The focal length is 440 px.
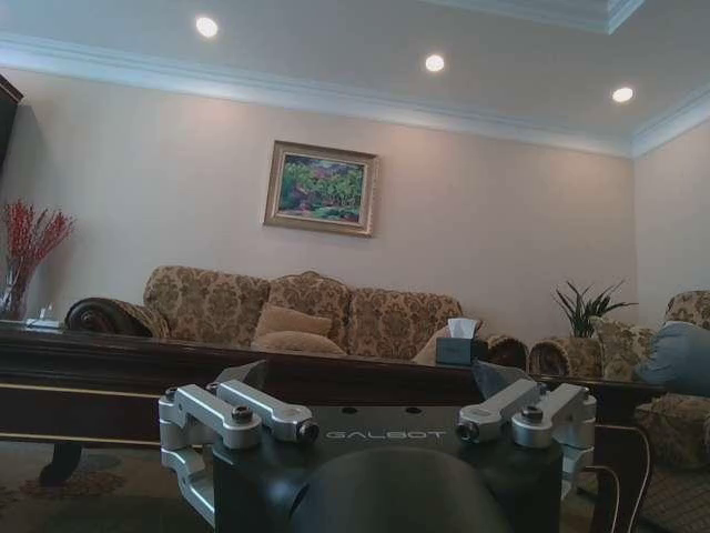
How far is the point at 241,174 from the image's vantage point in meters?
3.18

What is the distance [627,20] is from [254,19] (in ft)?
7.33

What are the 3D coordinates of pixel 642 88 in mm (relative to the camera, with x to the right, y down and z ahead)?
(2092, -1300, 3074)

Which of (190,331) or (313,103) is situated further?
(313,103)

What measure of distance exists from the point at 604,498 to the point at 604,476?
0.04 metres

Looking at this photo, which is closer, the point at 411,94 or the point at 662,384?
the point at 662,384

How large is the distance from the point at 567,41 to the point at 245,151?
2.27m

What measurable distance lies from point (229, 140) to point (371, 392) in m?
2.75

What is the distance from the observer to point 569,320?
332.0 centimetres

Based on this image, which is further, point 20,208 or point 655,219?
point 655,219

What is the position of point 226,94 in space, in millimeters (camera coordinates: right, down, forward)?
(-931, -1323, 3266)

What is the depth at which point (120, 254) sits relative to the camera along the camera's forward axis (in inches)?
116.65

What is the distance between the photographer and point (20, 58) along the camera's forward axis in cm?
309.4

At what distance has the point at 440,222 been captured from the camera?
3322 mm

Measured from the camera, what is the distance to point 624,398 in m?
1.00

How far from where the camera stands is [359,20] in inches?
105.22

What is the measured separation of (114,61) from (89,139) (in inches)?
24.56

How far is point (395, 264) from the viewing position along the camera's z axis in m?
3.21

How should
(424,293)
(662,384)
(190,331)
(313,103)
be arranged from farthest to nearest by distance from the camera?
(313,103)
(424,293)
(190,331)
(662,384)

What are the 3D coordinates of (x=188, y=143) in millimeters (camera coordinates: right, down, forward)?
(-1185, -923, 3164)

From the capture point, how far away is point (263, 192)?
317.7 centimetres

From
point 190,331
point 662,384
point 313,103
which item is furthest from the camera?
point 313,103

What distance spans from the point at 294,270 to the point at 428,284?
39.00 inches
